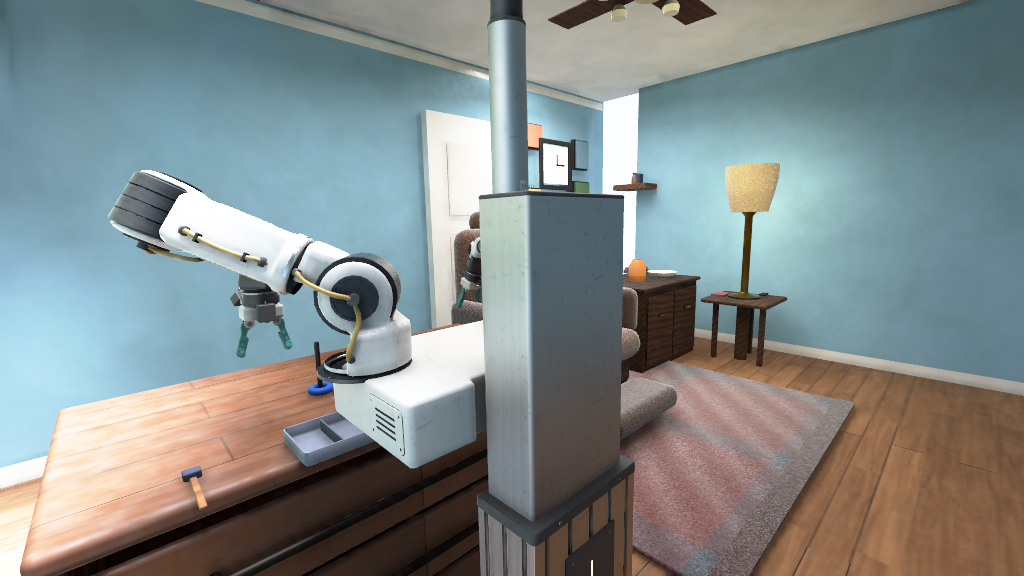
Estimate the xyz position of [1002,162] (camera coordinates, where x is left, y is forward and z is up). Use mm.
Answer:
(-3320, 2902, 850)

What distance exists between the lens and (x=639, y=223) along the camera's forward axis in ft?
16.139

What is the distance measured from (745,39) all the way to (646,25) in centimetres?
94.2

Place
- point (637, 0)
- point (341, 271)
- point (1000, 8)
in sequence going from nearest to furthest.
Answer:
point (341, 271) → point (637, 0) → point (1000, 8)

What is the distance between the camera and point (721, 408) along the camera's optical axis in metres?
2.806

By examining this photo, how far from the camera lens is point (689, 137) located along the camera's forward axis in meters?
4.393

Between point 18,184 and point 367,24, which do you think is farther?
point 367,24

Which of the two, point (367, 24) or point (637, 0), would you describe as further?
point (367, 24)

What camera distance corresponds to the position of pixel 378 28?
3138 millimetres

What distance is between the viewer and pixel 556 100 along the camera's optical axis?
4.684 meters

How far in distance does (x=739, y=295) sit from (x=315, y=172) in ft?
11.674

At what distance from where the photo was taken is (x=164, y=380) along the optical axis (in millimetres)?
2581

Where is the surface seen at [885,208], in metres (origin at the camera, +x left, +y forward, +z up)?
(-2.930, 3.362, 0.624)

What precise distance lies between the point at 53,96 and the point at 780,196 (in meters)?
5.038

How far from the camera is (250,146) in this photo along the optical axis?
2.767m

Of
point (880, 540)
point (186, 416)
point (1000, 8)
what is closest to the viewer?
point (186, 416)

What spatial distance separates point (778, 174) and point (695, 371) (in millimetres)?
1735

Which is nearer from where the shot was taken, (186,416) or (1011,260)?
(186,416)

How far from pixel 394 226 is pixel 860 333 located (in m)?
3.966

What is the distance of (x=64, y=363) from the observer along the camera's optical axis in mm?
2283

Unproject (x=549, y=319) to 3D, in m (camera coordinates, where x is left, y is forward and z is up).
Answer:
(-0.044, 0.500, -0.037)

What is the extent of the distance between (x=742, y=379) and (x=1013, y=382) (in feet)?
5.738

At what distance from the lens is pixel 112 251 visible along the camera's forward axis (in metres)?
2.369
